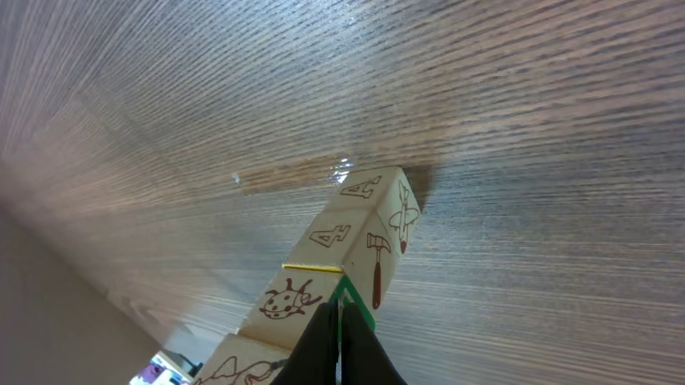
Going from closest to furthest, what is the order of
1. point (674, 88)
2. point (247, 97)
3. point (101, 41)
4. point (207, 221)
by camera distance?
point (674, 88), point (247, 97), point (101, 41), point (207, 221)

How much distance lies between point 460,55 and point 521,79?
0.021 metres

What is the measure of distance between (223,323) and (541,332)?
0.380 meters

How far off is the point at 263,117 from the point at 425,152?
8.2 cm

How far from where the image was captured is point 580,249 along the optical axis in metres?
0.140

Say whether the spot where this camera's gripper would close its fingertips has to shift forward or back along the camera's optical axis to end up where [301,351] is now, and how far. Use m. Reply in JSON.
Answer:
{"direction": "back", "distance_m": 0.029}

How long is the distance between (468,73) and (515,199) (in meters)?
0.056

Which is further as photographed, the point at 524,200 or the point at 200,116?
the point at 200,116

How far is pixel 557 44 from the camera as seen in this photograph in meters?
0.100

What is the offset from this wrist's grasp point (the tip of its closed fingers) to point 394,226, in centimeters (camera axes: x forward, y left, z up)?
(5.0, -2.3, 2.0)

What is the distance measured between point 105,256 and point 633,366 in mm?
588

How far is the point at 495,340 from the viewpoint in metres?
0.206

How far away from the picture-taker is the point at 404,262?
0.197 meters

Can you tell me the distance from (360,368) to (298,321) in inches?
1.91

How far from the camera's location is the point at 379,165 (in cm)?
15.9

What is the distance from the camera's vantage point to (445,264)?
183 mm

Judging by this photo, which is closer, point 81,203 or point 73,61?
point 73,61

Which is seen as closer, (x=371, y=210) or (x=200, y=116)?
(x=371, y=210)

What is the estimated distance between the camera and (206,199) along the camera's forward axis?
255mm

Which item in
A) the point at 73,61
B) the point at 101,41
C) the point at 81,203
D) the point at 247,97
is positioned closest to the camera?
the point at 247,97

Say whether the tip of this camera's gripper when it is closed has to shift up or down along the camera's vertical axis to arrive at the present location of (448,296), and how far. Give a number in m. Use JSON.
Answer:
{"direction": "down", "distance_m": 0.026}

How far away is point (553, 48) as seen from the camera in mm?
101

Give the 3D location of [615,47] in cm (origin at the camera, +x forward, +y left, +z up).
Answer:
(9.5, -7.6, 4.0)

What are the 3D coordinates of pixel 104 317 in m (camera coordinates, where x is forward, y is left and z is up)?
(0.740, 0.505, -0.271)

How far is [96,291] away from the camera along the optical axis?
2.391 feet

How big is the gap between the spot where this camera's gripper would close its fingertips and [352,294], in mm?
23

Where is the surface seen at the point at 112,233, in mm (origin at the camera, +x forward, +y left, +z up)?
(416, 273, -51)
